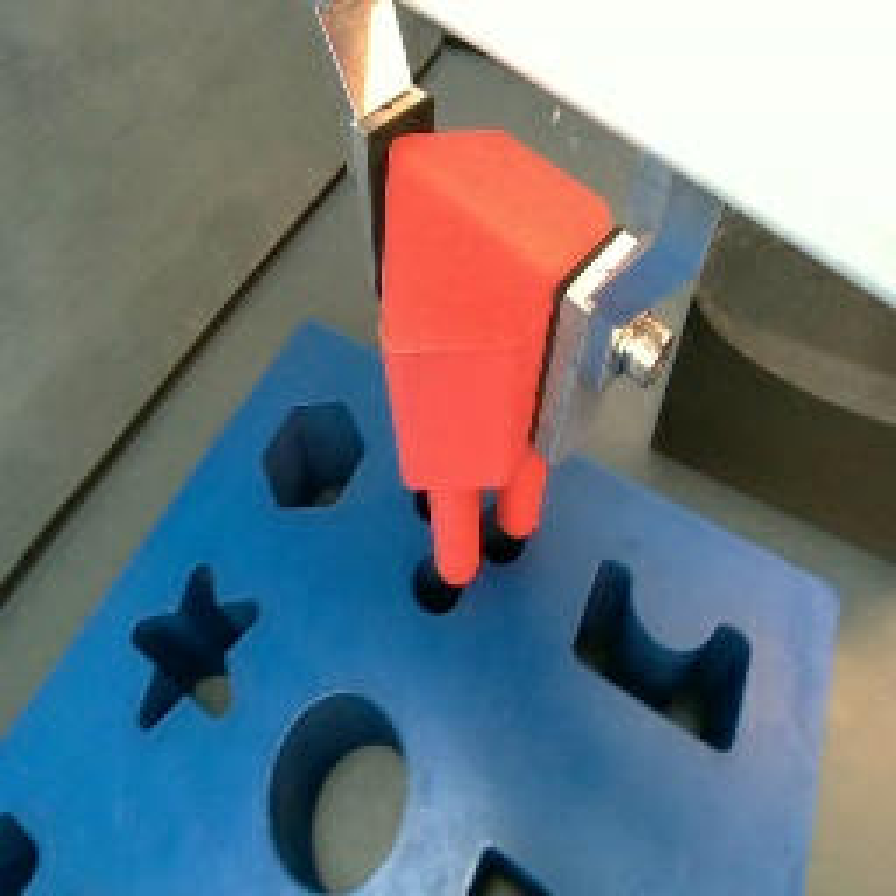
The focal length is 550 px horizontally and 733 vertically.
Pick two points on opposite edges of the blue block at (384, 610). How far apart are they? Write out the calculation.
Actual size: about 25.0 cm
Edge pixels: (99, 610), (834, 610)
Size in the image = 834 - 99 = 735 px
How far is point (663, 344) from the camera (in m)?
0.106
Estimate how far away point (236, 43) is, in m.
0.340
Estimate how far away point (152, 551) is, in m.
0.206
